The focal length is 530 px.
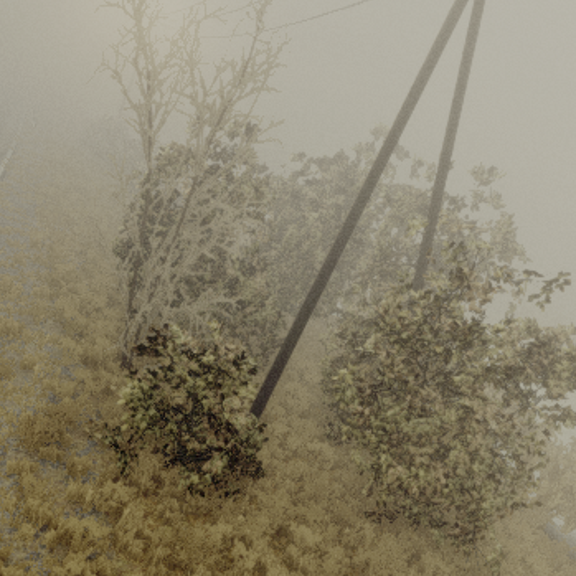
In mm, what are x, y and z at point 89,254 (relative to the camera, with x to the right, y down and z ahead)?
(-6594, -1099, 18145)

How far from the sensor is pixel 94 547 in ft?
22.9

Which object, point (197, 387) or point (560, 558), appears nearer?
point (197, 387)

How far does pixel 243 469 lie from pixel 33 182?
74.1ft

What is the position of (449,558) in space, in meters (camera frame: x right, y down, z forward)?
(3.02, 5.02, 9.59)

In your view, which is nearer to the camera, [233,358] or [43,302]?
[233,358]

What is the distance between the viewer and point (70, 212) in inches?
869

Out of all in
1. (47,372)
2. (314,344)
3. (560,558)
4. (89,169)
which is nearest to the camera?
(47,372)

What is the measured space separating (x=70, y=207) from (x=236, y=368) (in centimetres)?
1803

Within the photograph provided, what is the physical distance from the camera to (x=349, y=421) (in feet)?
29.9

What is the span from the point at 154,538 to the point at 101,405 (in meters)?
3.18

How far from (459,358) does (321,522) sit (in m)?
4.06

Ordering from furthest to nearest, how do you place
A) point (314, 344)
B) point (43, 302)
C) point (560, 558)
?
point (314, 344) > point (43, 302) > point (560, 558)

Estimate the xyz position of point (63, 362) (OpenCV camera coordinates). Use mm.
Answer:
(-4653, 1559, 11296)

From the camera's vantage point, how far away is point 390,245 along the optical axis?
13.8m

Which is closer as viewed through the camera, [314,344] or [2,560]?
[2,560]

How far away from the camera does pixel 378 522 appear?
962 centimetres

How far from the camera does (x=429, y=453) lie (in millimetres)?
8504

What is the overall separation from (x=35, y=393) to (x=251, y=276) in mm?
6528

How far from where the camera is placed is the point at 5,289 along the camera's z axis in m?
13.4

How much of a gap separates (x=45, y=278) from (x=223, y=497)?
382 inches

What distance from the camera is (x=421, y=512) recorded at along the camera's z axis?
9.06m

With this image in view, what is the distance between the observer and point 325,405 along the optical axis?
1311cm
